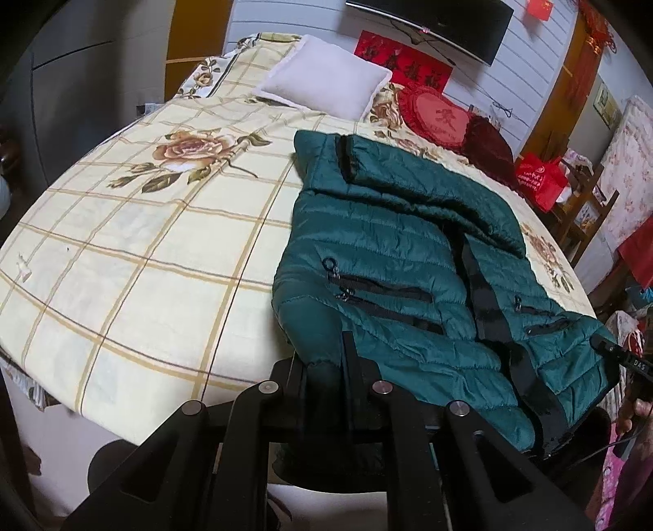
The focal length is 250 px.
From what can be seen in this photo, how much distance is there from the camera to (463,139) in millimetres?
968

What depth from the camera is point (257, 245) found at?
0.868ft

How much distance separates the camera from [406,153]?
0.358 metres

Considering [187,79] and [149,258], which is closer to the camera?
[149,258]

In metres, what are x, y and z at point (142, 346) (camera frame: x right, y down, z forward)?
(-0.153, 0.060, 0.162)

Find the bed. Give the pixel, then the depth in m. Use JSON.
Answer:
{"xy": [142, 253], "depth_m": 0.216}

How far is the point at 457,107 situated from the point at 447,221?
1.080m

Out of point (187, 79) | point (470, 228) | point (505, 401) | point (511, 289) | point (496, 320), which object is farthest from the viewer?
point (187, 79)

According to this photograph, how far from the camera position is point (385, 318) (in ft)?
0.678

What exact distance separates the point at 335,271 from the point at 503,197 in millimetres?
811

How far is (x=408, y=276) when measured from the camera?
0.819 feet

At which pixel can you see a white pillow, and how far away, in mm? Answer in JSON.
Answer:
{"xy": [322, 82], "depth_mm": 665}

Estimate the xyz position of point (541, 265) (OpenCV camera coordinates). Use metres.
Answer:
(0.533, -0.021, 0.453)

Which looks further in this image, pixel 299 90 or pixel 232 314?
pixel 299 90

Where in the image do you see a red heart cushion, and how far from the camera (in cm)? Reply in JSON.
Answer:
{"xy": [436, 115], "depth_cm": 93.5}

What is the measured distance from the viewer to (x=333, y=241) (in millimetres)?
259

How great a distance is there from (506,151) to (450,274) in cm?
137.9

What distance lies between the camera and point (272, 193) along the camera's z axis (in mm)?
333

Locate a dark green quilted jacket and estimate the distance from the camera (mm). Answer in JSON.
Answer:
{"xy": [392, 261], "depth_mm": 261}

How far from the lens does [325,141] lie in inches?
14.04

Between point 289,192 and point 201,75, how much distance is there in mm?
797
